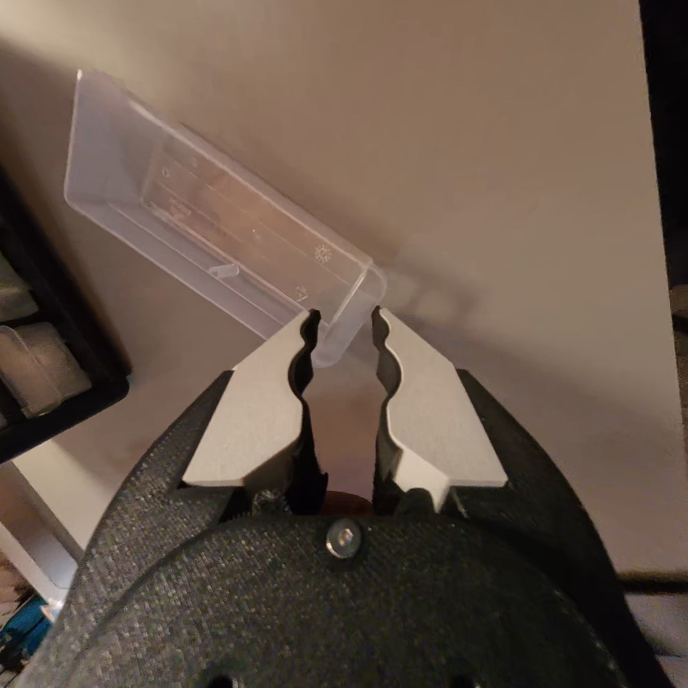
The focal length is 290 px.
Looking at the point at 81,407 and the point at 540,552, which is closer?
the point at 540,552

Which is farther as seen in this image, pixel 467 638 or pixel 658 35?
pixel 658 35

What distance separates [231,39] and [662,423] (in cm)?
27.7

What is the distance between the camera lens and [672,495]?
0.155 meters

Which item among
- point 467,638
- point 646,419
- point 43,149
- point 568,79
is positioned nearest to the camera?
point 467,638

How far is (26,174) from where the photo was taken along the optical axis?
0.186 meters

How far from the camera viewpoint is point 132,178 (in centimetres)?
15.5

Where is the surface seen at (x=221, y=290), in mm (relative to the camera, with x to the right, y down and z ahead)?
(-65, -29, 153)

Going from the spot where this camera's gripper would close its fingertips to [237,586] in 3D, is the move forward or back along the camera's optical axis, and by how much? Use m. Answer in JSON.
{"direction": "back", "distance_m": 0.107}

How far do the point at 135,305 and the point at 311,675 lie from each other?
228 millimetres

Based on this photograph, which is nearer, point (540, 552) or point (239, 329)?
point (540, 552)

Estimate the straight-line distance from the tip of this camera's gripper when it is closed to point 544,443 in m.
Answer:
0.135

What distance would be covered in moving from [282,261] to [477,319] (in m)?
0.110

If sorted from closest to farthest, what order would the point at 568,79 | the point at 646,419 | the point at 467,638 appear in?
the point at 467,638, the point at 568,79, the point at 646,419

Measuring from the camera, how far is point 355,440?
0.195m

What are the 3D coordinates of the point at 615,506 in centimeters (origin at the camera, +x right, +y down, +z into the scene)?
(15.5, 9.3, 16.5)

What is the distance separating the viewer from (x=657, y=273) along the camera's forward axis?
124mm

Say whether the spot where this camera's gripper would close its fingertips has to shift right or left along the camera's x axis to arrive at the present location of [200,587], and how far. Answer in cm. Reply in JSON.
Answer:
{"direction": "left", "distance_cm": 2.2}

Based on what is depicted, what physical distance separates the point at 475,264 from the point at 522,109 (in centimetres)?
6.2

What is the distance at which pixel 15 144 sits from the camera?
180mm

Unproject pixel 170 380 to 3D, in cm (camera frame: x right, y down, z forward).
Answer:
(-13.1, 2.8, 21.8)

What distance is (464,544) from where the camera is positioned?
4.9 centimetres

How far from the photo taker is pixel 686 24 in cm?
10.9

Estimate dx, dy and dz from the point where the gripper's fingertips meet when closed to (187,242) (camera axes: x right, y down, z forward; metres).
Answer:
(-0.091, -0.043, 0.015)

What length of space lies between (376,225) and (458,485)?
12.3 centimetres

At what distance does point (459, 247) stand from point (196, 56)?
0.513 ft

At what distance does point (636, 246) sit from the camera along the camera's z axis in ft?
0.403
